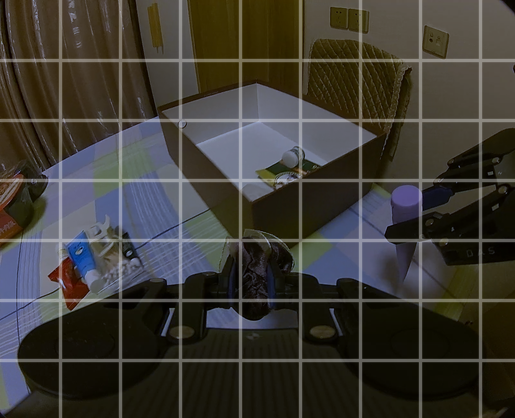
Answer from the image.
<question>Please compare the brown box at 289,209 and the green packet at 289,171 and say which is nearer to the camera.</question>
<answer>The brown box.</answer>
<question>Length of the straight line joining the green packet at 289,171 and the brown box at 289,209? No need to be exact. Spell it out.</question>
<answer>Seven inches.</answer>
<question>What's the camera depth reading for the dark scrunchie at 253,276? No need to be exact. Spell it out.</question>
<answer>Five inches.</answer>
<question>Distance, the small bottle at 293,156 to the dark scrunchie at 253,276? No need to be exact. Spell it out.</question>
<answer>Thirteen inches.</answer>
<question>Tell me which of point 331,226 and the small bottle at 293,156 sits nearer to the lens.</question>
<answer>Point 331,226.</answer>
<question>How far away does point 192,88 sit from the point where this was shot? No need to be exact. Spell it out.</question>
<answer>Thirty-one inches.</answer>
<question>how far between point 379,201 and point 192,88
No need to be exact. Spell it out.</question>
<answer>Twenty-nine inches.</answer>
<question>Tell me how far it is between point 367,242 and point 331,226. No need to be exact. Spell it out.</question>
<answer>Two inches.</answer>
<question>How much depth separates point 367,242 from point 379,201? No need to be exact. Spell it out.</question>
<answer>Two inches.</answer>
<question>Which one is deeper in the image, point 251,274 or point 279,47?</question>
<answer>Point 279,47.</answer>
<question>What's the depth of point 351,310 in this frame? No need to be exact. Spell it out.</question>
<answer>Three inches.</answer>
